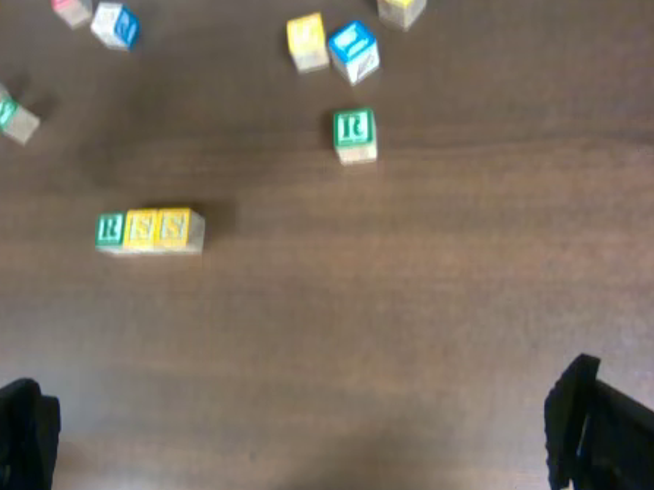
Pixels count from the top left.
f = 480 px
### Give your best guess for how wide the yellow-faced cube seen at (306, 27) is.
about 1.2in

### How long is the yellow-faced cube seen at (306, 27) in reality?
about 1.7in

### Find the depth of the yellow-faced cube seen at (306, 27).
about 16.0in

